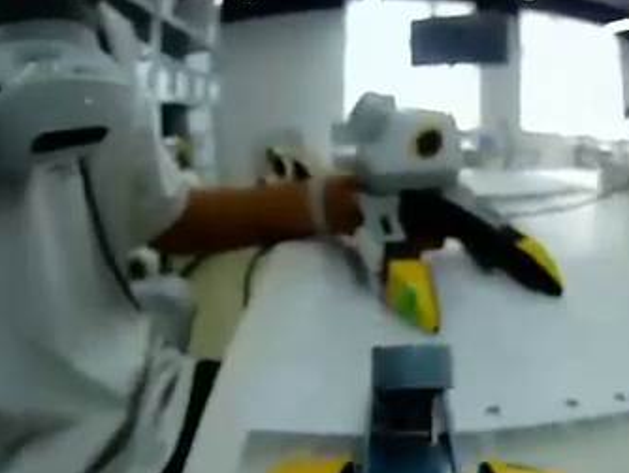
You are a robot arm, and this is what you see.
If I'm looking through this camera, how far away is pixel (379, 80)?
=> The depth is 439.5 cm.
